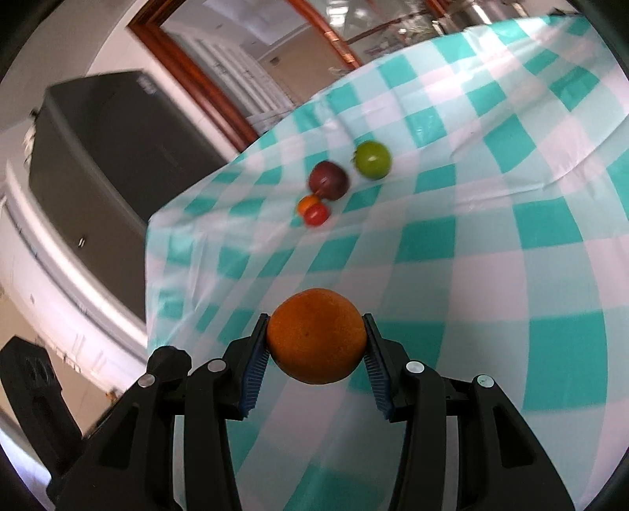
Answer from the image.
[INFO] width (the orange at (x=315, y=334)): 4.1 cm
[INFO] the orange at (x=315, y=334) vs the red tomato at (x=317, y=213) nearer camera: The orange
